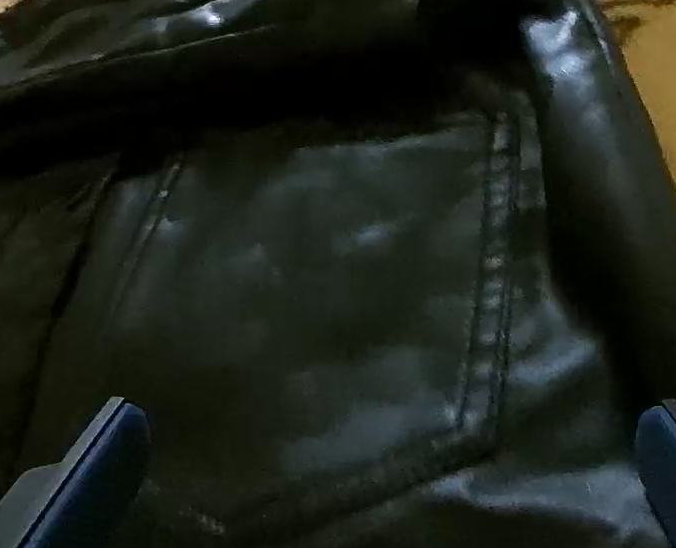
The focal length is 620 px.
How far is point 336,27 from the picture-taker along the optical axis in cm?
21.1

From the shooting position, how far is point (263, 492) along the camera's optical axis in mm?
139

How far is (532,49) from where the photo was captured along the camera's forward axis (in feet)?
0.589

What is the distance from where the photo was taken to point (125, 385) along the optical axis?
0.581 feet

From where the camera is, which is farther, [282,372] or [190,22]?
[190,22]

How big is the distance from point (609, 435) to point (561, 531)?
0.077 feet

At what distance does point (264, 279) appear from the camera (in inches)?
7.17

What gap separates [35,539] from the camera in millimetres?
75

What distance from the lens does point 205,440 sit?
0.510 feet

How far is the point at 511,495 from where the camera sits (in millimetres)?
114

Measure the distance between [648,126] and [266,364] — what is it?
118 millimetres

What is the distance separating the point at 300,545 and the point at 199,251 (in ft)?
0.350

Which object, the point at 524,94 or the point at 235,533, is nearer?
the point at 235,533

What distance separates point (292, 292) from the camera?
175 millimetres

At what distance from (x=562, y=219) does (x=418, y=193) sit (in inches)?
1.90

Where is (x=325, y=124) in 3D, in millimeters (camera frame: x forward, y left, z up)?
(221, 5, 55)

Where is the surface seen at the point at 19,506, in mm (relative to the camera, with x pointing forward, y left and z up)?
(82, 50, -37)

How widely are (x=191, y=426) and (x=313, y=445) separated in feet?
0.125

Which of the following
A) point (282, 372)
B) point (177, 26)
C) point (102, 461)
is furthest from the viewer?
point (177, 26)

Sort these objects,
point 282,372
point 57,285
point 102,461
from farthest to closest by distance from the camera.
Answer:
point 57,285 > point 282,372 > point 102,461

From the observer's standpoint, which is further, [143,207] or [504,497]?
[143,207]

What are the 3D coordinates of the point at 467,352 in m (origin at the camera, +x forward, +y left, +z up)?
(0.142, -0.030, -0.019)

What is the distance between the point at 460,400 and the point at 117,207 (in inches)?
6.48
